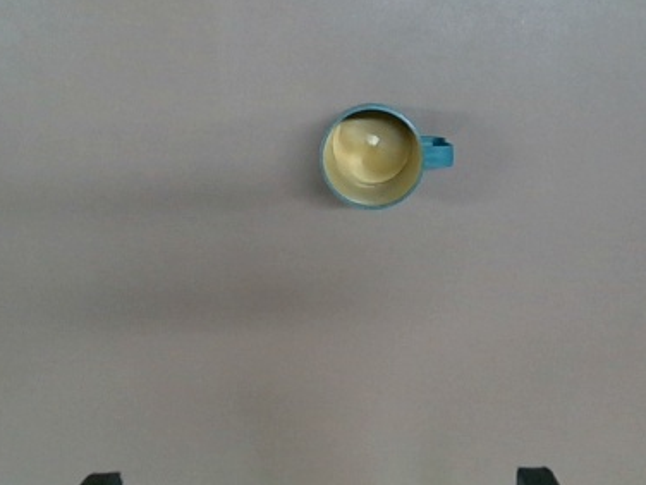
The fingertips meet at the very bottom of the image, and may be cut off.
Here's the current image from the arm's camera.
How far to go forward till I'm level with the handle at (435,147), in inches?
Counting only the direction the gripper points, the handle at (435,147) is ahead of the jaw tips by 16.8in.
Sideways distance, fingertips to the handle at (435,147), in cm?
The lateral move that lines the hand up with the handle at (435,147) is 7.6cm right.
